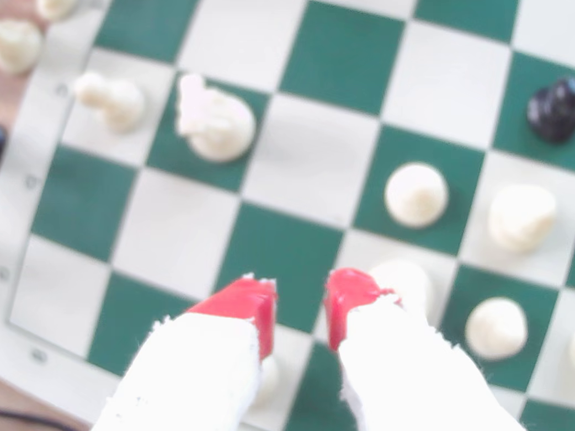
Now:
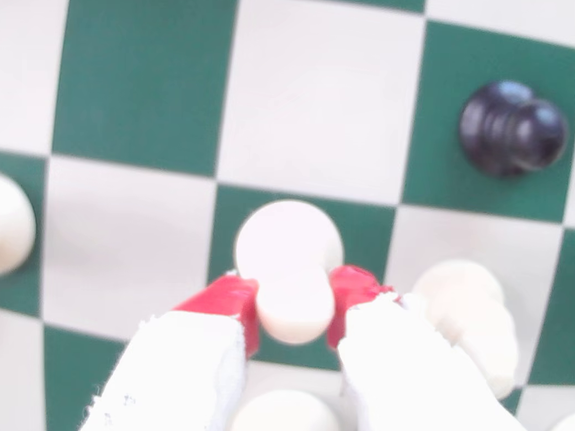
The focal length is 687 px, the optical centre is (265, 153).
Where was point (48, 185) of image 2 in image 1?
[270, 110]
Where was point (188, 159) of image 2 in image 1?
[365, 107]
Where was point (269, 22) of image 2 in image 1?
[423, 40]
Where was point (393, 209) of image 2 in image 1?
[484, 152]
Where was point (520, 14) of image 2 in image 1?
[566, 50]
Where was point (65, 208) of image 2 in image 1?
[278, 125]
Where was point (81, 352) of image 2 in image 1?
[266, 224]
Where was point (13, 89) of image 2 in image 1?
[258, 51]
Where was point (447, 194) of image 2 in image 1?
[517, 149]
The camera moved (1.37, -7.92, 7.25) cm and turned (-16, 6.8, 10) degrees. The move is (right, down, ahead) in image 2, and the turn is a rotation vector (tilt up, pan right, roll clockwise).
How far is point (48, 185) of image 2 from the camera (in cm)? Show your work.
Match in image 1: (270, 110)
Lens distortion: too large to triangulate
Depth by eye ≈ 13.9 cm
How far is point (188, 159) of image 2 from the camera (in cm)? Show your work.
Match in image 1: (365, 107)
Lens distortion: small
Corrected for the turn = (365, 107) rotated by (16, -6.8, -10) degrees = (259, -103)
Shift in y = -103 − 159 = -262 px
Pixels from centre = -103 − 153 = -256 px
Depth = (focal length × move down − pixels from centre × move ahead) ÷ shift = (687 × (-7.92) − (-256) × 7.25) ÷ (-262) = (-5441.04 − (-1856)) ÷ (-262) = -3585.04 ÷ (-262) = 13.7 cm
